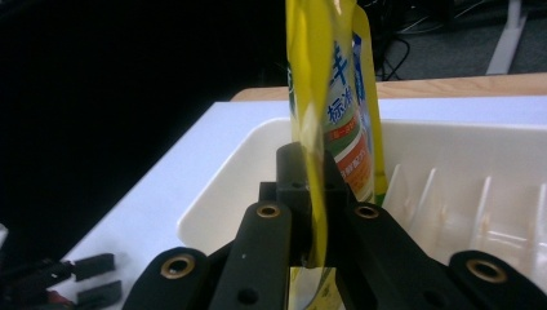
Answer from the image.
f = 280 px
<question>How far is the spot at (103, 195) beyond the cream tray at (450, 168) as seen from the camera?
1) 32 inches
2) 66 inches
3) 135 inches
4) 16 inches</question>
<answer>1</answer>
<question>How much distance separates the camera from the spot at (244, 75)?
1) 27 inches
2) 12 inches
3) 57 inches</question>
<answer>3</answer>
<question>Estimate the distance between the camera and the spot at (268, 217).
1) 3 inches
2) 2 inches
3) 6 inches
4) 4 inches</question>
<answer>1</answer>
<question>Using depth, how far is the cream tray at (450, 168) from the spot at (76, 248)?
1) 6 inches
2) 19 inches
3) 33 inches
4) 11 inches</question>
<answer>2</answer>
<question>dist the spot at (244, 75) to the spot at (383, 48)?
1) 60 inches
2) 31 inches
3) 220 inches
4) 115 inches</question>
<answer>2</answer>
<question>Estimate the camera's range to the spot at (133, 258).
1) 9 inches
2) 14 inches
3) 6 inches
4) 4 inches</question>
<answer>2</answer>
